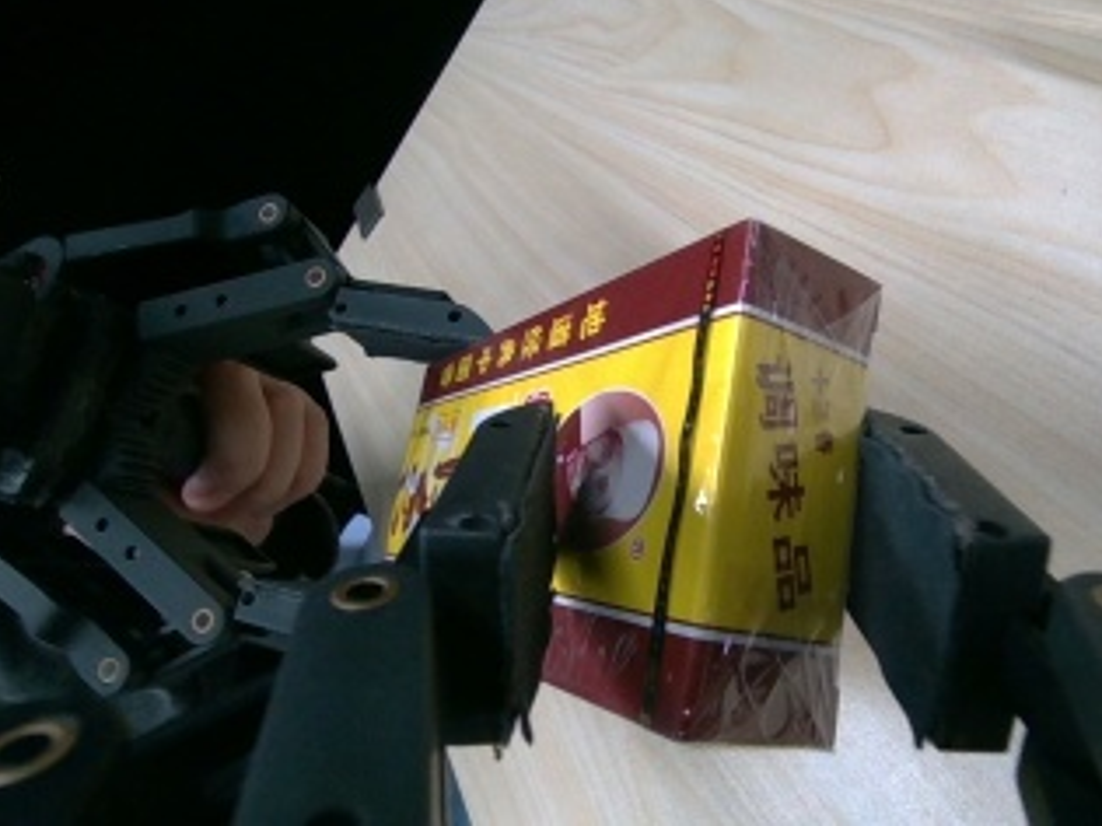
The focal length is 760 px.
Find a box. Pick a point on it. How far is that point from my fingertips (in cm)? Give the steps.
Where the fingertips would meet: pixel (682, 450), depth ~ 11.2 cm
Box: pixel (757, 495), depth ~ 8.1 cm
Forward = object depth - fingertip depth = 8.1 - 11.2 = -3.1 cm
Right of the fingertips ~ 0.6 cm
Down from the fingertips ~ 0.3 cm
Straight-line distance = sqrt(forward**2 + right**2 + down**2) = sqrt((-3.1)**2 + 0.6**2 + 0.3**2) = 3.2 cm
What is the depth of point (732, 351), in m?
0.081
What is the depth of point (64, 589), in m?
0.164
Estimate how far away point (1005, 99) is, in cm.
18.7
